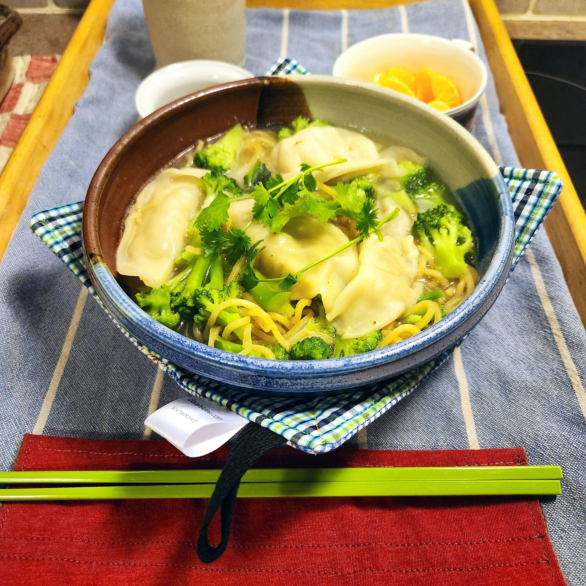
1. Distance of the black fabric loop from camera < 0.13 metres?
No.
2. Can you estimate how far the black fabric loop at column 230, row 485 is from the small bowl with oranges at column 419, row 71? [metres]
Approximately 0.316 metres.
3. What is the distance between the camera and the cilantro sprig at column 296, row 275? [metres]
Approximately 0.303 metres.
4. In this picture, how far from the camera is the small bowl with oranges at column 419, row 71? [metres]
Approximately 0.465 metres.
5. Can you see whether the surface at column 86, row 58 or the surface at column 301, row 266 is farther from the camera?
The surface at column 86, row 58.
